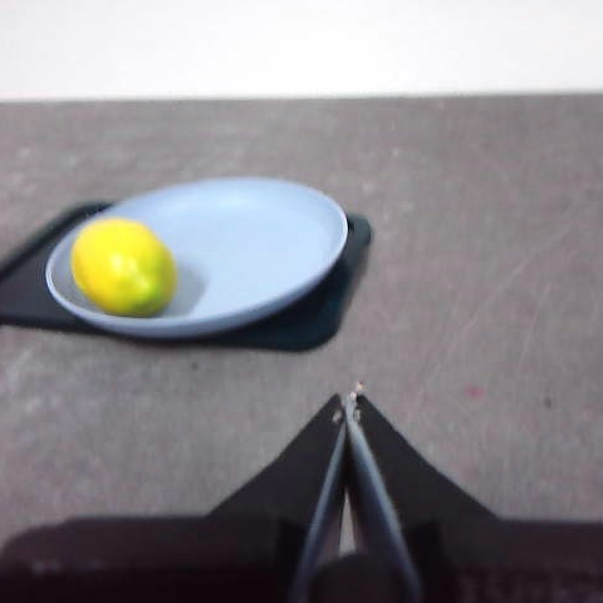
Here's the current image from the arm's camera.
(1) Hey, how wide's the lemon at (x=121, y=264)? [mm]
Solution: roughly 65 mm
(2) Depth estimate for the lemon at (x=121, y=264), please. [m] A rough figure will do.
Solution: roughly 0.32 m
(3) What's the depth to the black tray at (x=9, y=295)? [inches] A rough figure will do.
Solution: roughly 16 in
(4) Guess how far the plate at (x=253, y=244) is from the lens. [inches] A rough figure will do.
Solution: roughly 17 in
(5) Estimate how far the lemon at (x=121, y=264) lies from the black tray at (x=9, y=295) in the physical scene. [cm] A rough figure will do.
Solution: roughly 13 cm
